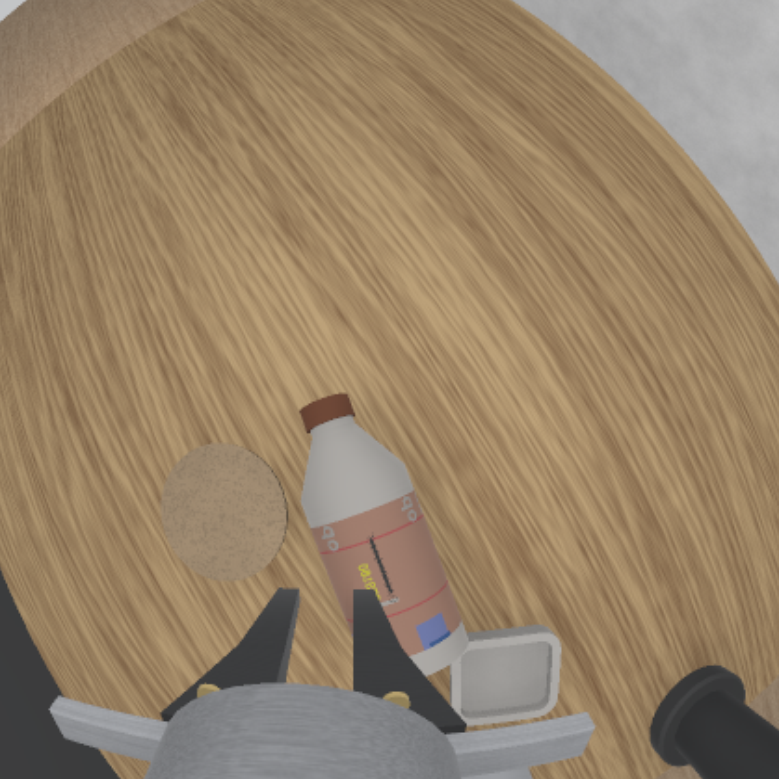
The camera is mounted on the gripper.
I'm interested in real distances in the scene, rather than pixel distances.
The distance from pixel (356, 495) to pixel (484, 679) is 16.4 centimeters.
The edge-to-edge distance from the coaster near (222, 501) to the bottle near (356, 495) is 2.6 centimeters.
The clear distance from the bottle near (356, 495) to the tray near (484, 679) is 0.9 centimeters.
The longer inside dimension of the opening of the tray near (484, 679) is 6.2 centimeters.
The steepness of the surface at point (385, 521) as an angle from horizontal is 24°.
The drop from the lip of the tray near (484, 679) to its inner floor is 1.0 centimeters.
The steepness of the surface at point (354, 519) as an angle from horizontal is 3°.
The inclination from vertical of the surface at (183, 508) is 90°.
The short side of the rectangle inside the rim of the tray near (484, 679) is 5.4 centimeters.
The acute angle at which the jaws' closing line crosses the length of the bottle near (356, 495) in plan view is 70°.
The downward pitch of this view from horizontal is 80°.
